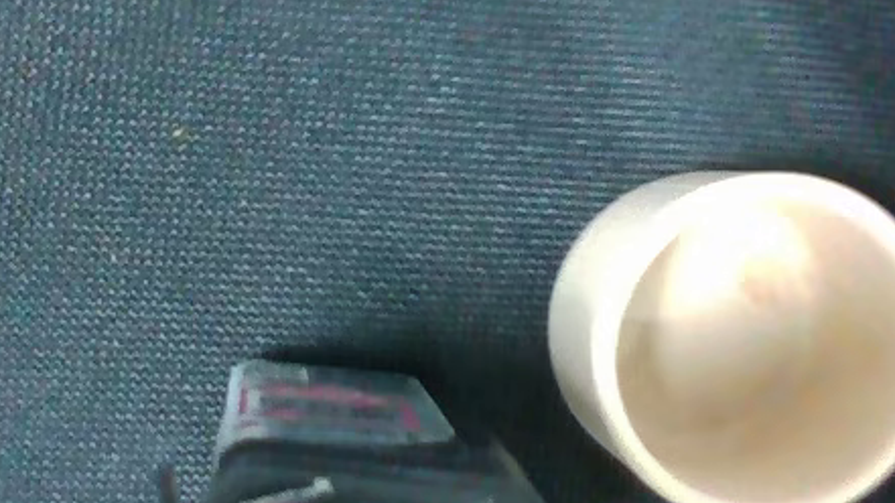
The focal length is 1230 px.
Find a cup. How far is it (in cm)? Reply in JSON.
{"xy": [749, 319], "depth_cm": 22.5}
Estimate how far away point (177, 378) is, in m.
0.221
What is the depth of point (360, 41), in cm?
21.4
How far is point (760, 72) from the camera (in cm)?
21.9
